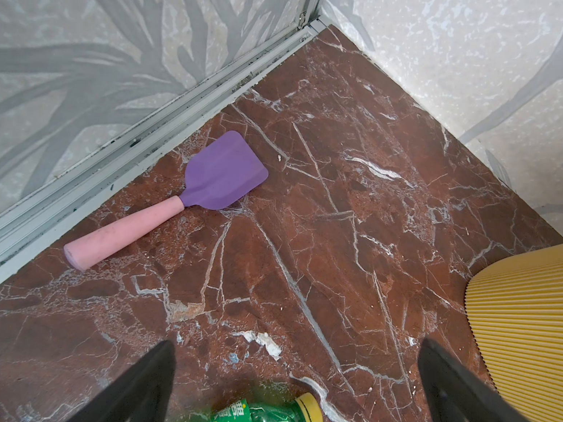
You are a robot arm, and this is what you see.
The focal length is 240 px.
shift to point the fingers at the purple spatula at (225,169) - left 7.8 cm, up 0.6 cm
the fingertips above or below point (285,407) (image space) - above
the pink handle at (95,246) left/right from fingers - left 17.4 cm
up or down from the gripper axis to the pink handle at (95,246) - down
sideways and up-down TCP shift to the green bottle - left 4.2 cm, down 15.2 cm
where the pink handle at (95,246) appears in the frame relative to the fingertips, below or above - above
